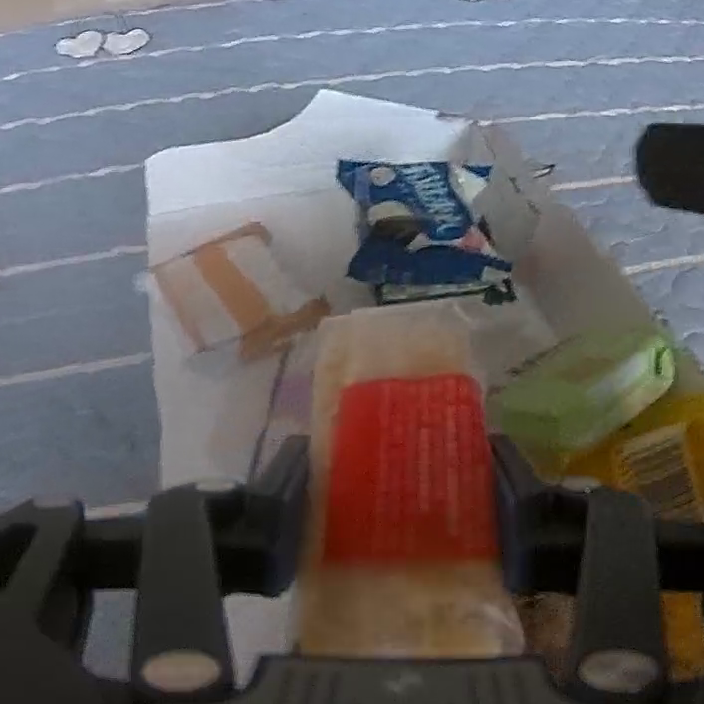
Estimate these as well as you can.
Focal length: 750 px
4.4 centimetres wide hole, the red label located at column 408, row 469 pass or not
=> yes
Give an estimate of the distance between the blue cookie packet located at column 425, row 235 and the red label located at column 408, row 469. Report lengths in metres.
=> 0.152
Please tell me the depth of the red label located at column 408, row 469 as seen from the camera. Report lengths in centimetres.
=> 11.8
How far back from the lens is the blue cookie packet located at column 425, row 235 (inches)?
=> 10.3
